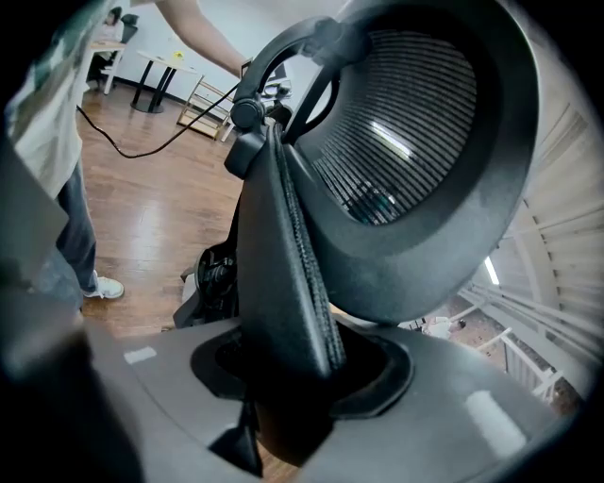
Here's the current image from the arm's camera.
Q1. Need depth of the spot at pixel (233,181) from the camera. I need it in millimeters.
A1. Approximately 1712 mm.

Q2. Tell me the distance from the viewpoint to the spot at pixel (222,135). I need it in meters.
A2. Approximately 1.874 m.

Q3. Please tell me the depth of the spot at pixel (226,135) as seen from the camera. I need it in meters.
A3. Approximately 1.899 m.

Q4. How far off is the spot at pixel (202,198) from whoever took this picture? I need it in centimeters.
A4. Approximately 123.7 cm.

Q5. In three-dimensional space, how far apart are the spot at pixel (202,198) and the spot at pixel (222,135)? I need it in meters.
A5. Approximately 1.535 m.

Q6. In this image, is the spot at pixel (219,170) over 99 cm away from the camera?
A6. Yes.

